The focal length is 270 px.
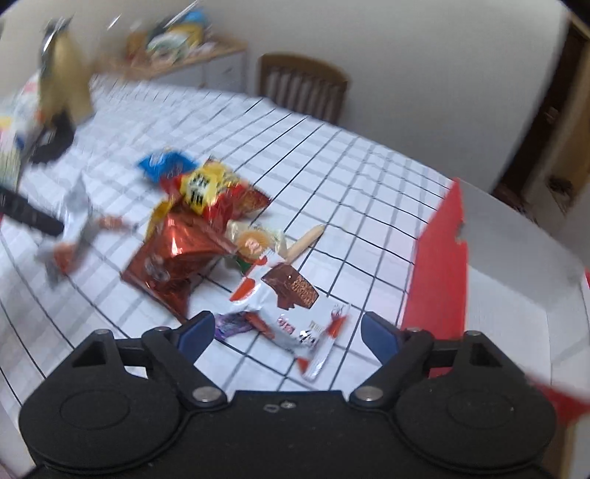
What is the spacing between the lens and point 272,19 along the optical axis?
86.1 cm

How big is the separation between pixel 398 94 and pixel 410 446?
3.911 ft

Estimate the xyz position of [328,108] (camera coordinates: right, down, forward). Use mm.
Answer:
(160, -584, 1009)

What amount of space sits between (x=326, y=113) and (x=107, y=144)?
2.894ft

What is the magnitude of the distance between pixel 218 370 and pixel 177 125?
0.449m

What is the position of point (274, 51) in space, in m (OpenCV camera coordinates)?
(-0.064, -0.880, 0.977)

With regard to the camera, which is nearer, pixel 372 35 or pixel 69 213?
pixel 69 213

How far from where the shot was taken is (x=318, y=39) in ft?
2.882

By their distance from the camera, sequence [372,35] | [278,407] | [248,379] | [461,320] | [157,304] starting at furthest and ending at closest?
[372,35] → [157,304] → [248,379] → [461,320] → [278,407]

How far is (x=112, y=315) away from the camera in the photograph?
0.711 feet

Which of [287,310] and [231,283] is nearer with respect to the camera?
[287,310]

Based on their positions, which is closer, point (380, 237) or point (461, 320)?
point (461, 320)

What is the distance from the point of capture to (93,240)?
10.51 inches

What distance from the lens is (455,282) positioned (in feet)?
0.576

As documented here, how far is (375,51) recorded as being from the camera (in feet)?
2.733

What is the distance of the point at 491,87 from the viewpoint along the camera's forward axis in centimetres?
71.1

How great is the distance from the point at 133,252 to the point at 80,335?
0.355ft

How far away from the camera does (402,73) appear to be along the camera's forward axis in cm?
85.7

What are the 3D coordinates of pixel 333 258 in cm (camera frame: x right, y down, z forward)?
(4.9, 0.8, 30.0)

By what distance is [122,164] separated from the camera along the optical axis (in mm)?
363

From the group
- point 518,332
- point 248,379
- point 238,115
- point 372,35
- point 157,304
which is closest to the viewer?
point 248,379

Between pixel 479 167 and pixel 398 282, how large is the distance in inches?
42.26

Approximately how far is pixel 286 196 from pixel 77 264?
27.7 centimetres
